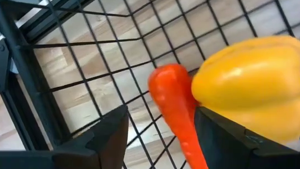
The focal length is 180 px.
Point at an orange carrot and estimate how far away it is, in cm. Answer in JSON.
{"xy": [174, 105], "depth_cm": 16.3}
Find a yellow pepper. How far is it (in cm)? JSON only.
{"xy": [252, 83], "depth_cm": 11.4}
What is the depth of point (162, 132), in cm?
21.4
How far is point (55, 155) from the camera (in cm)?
3.5
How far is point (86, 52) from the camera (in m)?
0.233
